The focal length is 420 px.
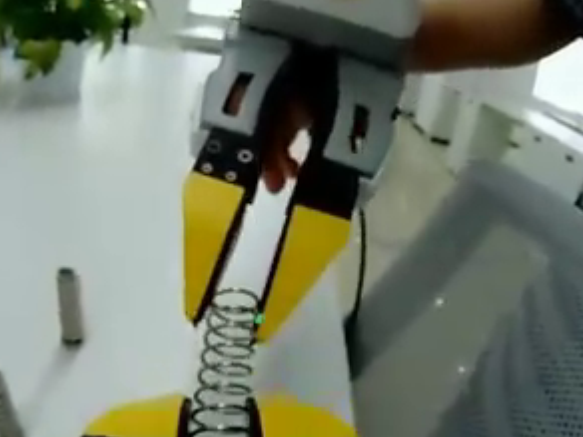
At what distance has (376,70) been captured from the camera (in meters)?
0.18

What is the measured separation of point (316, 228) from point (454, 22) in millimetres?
237

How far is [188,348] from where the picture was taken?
265 mm

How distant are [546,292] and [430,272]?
9.4 cm

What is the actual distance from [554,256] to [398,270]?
4.90 inches

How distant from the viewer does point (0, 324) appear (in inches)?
9.11

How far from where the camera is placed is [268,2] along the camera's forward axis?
163mm

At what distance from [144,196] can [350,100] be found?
1.102 ft

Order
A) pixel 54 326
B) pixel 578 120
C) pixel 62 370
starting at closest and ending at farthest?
pixel 62 370, pixel 54 326, pixel 578 120

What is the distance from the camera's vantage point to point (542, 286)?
22.5cm

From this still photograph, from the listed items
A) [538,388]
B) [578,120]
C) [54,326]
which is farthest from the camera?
[578,120]

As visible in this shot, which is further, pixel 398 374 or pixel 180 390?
pixel 398 374

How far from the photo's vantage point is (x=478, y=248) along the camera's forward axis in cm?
27.4

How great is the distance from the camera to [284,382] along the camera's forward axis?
258 mm

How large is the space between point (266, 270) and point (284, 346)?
0.09 meters

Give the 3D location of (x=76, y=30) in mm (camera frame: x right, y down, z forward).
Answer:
(-399, -359, 671)

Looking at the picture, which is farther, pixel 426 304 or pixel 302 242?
pixel 426 304

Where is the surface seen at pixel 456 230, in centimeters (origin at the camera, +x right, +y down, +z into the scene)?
(11.9, 0.9, 28.9)

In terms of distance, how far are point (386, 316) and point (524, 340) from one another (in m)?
0.12

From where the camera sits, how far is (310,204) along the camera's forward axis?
0.476 feet

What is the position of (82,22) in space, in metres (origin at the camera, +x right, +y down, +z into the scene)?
(-0.386, -0.373, 0.668)

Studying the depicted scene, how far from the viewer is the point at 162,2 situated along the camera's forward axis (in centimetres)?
426.3

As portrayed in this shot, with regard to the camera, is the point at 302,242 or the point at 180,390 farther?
the point at 180,390
